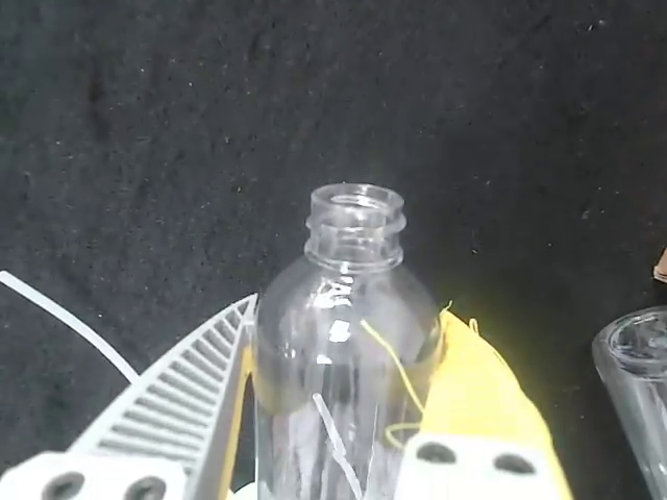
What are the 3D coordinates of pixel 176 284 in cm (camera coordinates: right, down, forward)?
(-5.0, 1.4, 16.3)

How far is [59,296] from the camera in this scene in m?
0.162

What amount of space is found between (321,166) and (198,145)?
4.1 centimetres

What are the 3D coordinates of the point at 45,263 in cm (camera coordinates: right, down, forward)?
(-9.3, 0.7, 16.1)

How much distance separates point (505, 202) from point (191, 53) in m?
0.116

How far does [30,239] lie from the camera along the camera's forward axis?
0.525 feet

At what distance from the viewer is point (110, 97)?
0.155m

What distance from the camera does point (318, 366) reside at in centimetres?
10.8

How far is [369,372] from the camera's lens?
0.347 ft

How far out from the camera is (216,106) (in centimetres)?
15.7

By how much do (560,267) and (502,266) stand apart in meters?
0.020

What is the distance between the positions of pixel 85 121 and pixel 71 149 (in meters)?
0.010

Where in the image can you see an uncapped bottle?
[354, 250]

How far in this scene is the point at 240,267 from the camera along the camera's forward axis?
163 mm

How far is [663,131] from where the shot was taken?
0.530 ft
